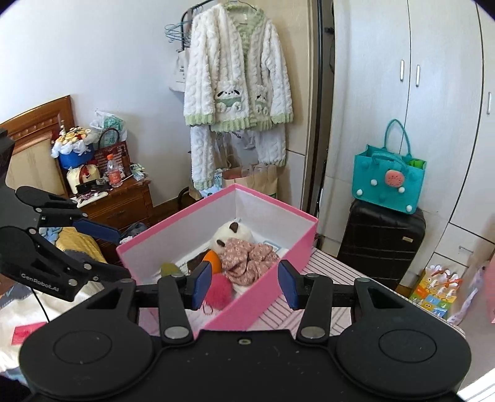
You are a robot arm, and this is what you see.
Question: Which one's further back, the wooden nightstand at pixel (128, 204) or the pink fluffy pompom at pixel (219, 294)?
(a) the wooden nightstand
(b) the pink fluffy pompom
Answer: a

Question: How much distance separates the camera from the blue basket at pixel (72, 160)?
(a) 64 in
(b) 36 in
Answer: b

